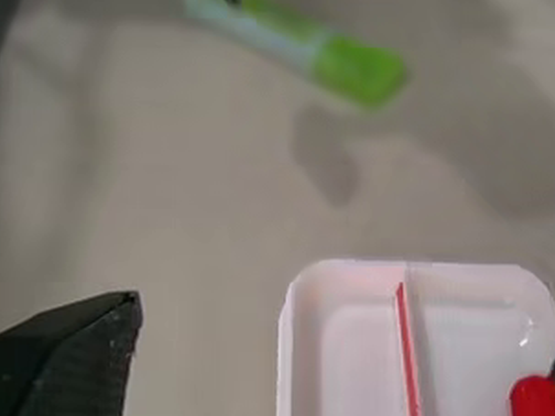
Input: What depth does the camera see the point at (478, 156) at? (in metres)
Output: 0.289
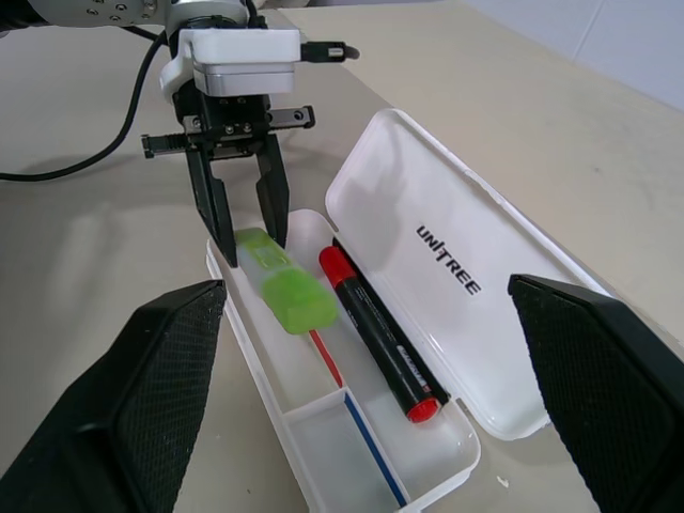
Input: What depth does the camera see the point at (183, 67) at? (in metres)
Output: 0.205
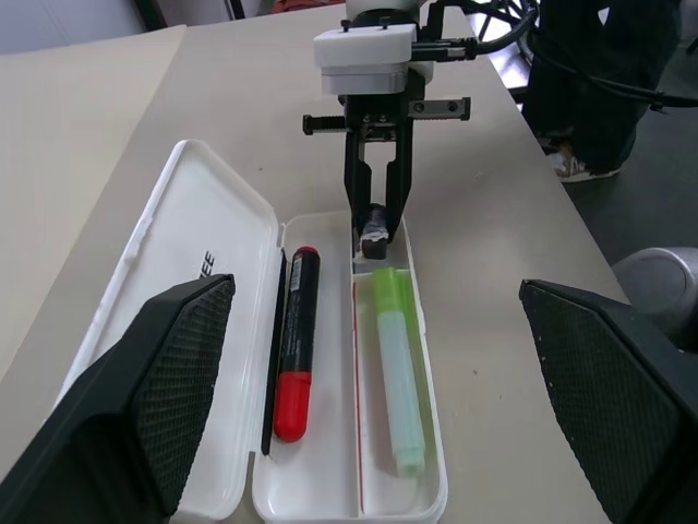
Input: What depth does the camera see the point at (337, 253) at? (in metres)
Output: 0.291
